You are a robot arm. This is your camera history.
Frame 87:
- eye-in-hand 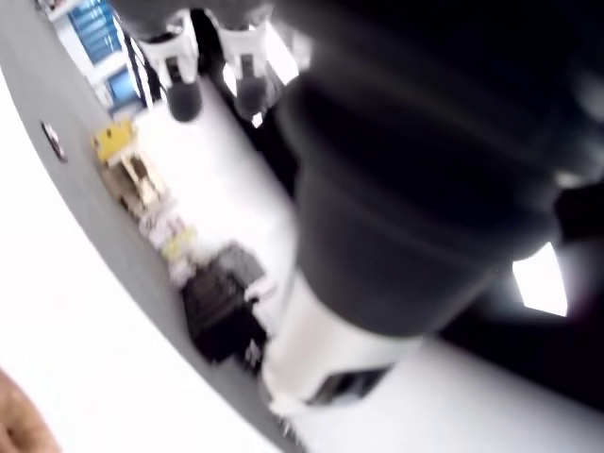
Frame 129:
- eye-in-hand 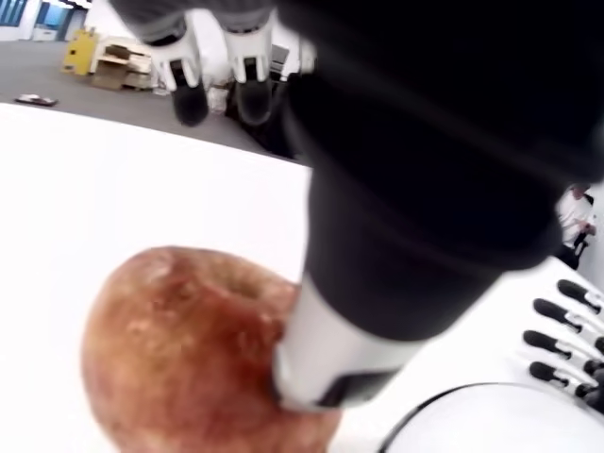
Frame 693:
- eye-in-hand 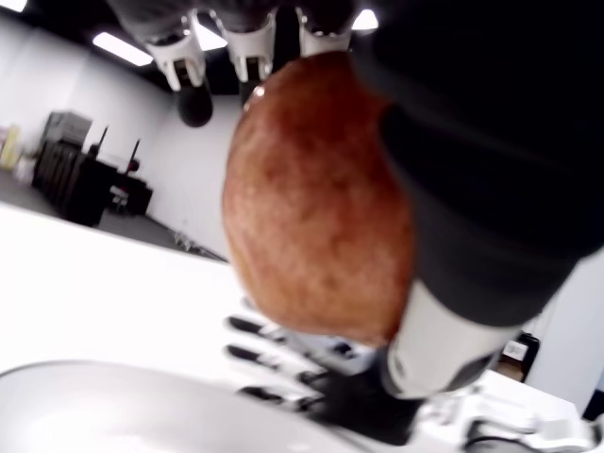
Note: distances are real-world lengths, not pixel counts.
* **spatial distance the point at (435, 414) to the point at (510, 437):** 5 cm
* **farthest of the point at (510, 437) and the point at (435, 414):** The point at (435, 414)
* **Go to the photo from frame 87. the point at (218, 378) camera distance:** 351 cm
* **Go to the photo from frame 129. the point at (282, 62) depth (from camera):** 440 cm
